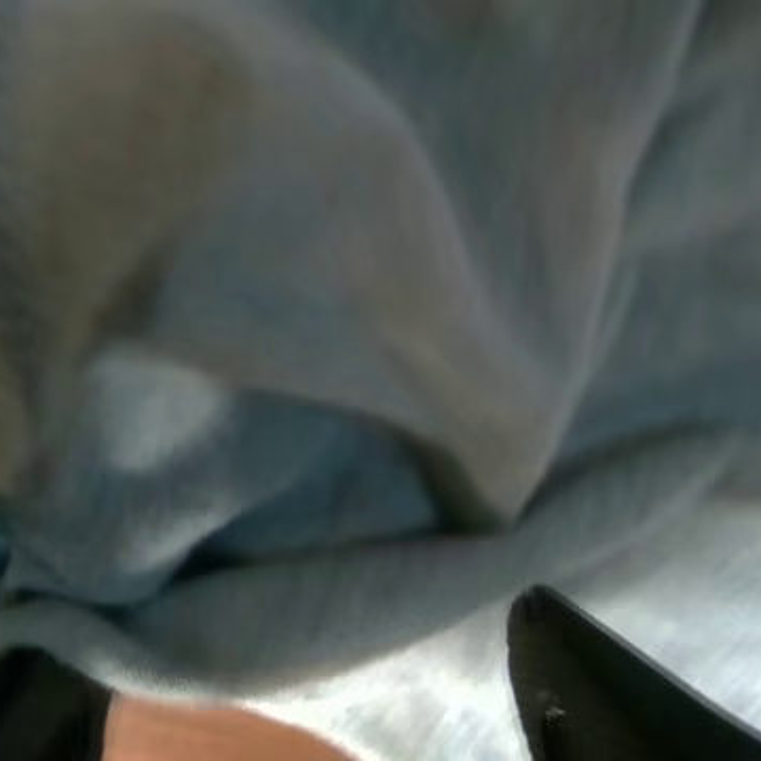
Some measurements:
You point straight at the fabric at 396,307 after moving 0.009 meters right and 0.048 meters up.
